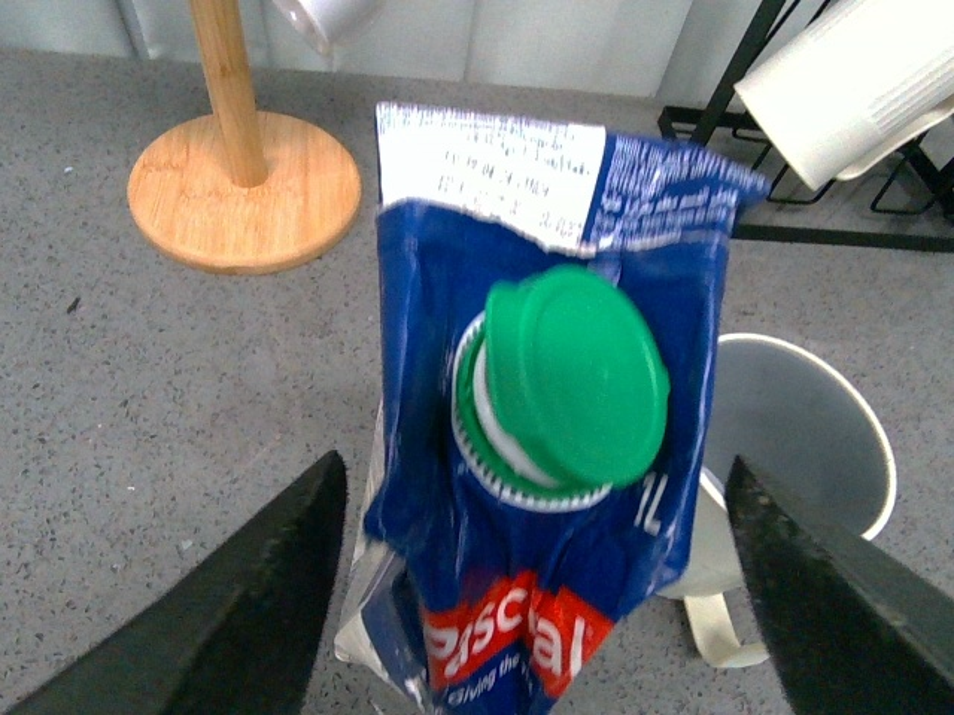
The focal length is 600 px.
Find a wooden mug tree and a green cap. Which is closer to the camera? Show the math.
Wooden mug tree: pixel (243, 189), depth ~ 34.2 cm
Green cap: pixel (577, 380), depth ~ 7.3 cm
Compare the depths: 7.3 < 34.2
Answer: green cap
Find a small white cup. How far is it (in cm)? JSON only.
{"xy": [862, 81], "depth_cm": 30.8}
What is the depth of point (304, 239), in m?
0.330
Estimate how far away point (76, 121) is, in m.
0.368
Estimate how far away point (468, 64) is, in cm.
45.8
